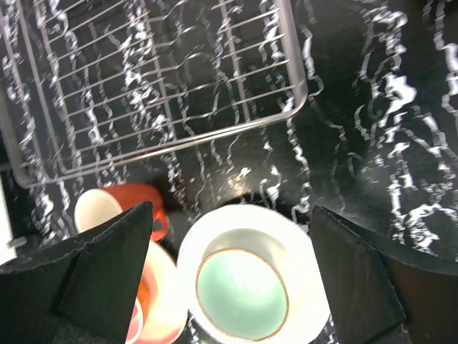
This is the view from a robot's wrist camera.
For a grab at the centre of this view, which way should the robot correct to get the orange mug located at 99,204, left or right? Answer in JSON.
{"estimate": "left"}
Is the orange mug located at 99,204 lost if only the right half of the frame is kept? Answer in JSON.
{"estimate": "yes"}
